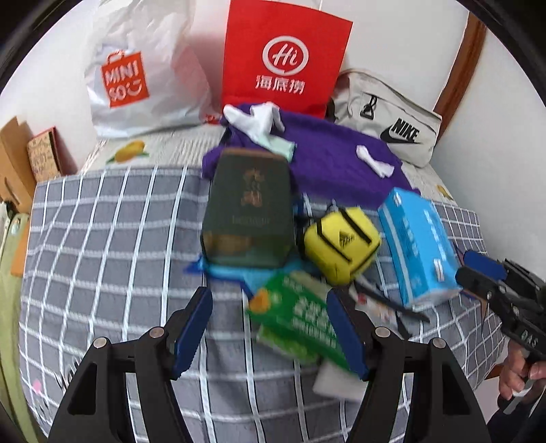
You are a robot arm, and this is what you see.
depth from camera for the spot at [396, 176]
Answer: roughly 34.3 centimetres
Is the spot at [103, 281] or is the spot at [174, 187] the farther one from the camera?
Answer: the spot at [174, 187]
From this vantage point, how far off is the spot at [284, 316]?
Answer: roughly 16.1 centimetres
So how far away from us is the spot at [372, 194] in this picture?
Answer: roughly 27.3 centimetres
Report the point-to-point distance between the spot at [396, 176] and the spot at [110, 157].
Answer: roughly 53.4 centimetres
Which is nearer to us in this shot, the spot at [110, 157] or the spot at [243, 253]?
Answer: the spot at [243, 253]
